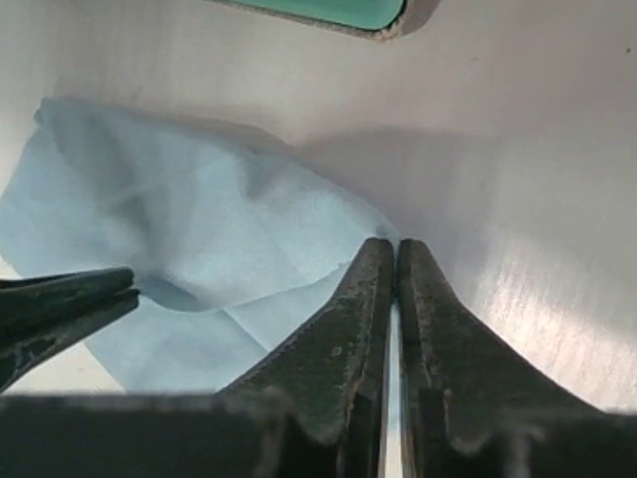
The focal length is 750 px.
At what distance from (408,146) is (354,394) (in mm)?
100

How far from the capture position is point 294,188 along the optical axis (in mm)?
184

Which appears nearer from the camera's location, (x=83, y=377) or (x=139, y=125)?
(x=139, y=125)

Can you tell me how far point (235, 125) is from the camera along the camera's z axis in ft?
0.635

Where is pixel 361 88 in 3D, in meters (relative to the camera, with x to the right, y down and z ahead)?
(0.010, -0.035, 0.172)

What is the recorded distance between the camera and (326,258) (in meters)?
0.185

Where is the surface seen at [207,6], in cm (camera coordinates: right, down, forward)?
(-2.8, -5.9, 18.9)

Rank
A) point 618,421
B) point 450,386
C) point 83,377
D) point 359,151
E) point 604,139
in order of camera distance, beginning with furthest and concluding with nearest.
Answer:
point 83,377, point 359,151, point 604,139, point 450,386, point 618,421

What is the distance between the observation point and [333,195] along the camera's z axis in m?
0.180

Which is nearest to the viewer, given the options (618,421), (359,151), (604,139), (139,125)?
(618,421)

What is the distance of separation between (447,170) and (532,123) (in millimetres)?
23

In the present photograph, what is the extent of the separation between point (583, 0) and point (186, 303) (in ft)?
0.425

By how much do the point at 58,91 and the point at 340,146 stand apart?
9.4 cm

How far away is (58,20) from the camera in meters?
0.216

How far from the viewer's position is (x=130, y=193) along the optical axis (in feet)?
0.700

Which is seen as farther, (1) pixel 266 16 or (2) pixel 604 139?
(1) pixel 266 16

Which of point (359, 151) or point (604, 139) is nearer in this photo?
point (604, 139)

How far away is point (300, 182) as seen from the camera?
18.4cm

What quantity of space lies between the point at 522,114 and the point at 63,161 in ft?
0.446

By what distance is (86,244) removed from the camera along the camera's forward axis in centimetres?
22.7

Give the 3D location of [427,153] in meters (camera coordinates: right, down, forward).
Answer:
(0.025, -0.019, 0.168)

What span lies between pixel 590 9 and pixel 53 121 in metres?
0.155

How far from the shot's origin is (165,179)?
0.206m
